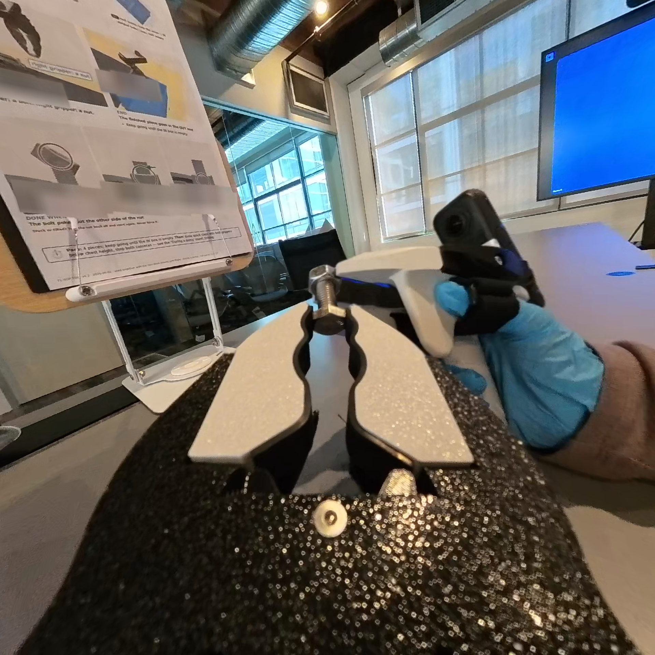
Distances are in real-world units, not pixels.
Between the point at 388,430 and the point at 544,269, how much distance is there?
30.85 inches

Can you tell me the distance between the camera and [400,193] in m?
4.135

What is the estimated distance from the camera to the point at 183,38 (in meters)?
2.387

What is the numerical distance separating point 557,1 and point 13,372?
6.294 meters

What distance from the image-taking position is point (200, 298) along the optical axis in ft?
10.674

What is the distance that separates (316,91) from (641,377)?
4.684 metres

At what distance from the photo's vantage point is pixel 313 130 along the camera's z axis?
145.56 inches

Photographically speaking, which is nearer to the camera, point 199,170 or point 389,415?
point 389,415

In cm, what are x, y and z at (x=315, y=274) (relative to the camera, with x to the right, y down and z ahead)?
(-0.6, -2.8, 14.3)

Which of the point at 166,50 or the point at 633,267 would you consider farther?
the point at 633,267

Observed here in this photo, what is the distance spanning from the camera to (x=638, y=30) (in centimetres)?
164.5

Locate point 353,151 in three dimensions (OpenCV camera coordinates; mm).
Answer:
(402, -2671, 4181)

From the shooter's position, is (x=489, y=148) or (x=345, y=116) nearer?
(x=489, y=148)

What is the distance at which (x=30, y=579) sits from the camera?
0.166 metres

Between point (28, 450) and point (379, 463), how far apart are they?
0.438 m

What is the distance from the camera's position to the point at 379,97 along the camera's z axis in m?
3.868

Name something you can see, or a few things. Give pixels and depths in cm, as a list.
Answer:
- nut (320,274): 14.1 cm
- bolt (324,301): 13.2 cm
- worktop (584,283): 49.4 cm
- instruction stand (124,142): 36.6 cm

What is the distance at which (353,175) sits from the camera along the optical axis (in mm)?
4227
